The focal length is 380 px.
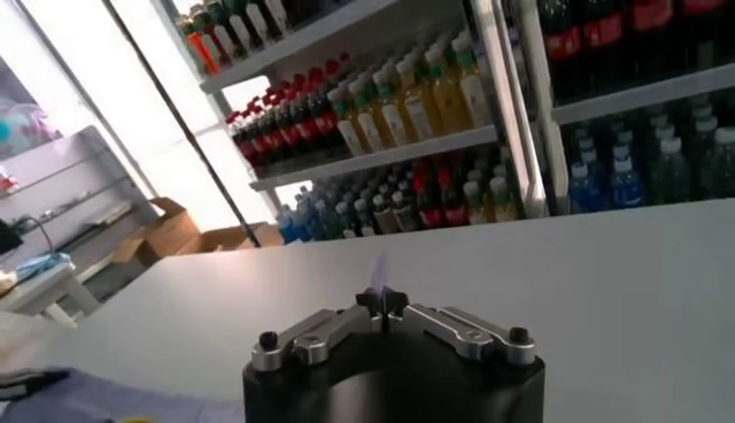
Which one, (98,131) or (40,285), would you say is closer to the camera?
(40,285)

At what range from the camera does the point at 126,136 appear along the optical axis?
2.739 m

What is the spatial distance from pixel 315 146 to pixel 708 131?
935mm

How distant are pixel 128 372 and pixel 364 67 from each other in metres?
0.982

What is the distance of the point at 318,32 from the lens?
0.954 metres

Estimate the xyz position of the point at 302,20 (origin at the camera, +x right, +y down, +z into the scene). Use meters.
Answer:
(-0.184, -0.519, 1.006)

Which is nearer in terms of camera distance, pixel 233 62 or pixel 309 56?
pixel 233 62

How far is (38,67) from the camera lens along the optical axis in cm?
269.6

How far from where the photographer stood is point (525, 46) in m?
0.748

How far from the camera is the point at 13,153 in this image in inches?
102.57

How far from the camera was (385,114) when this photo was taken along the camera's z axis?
3.227 ft

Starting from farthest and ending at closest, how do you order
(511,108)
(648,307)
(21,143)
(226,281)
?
1. (21,143)
2. (511,108)
3. (226,281)
4. (648,307)

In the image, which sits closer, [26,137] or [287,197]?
[287,197]

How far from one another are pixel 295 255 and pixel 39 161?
314.8 cm

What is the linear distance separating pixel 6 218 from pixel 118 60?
53.16 inches

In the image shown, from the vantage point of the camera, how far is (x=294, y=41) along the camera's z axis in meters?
1.017

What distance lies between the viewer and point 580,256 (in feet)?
1.066

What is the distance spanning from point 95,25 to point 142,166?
0.995 m

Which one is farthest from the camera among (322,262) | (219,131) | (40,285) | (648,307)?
(219,131)

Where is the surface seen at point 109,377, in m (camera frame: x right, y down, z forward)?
(-0.340, 0.209, 0.490)

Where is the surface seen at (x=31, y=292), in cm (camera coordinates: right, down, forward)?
(-99.9, 22.4, 111.0)

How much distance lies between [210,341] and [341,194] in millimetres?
902

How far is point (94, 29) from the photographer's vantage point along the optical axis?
225.1 cm
